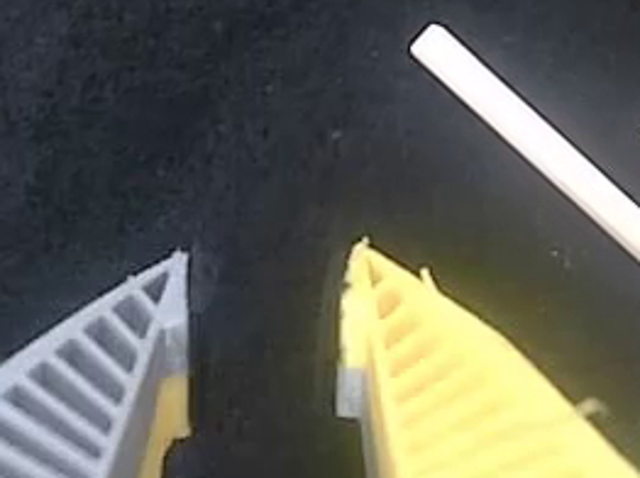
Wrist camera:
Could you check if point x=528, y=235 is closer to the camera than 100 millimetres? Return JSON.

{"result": false}

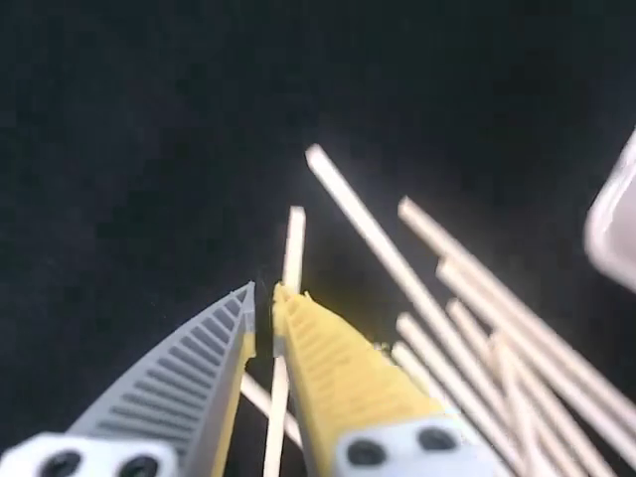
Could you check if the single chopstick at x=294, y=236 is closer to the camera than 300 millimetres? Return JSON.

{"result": true}

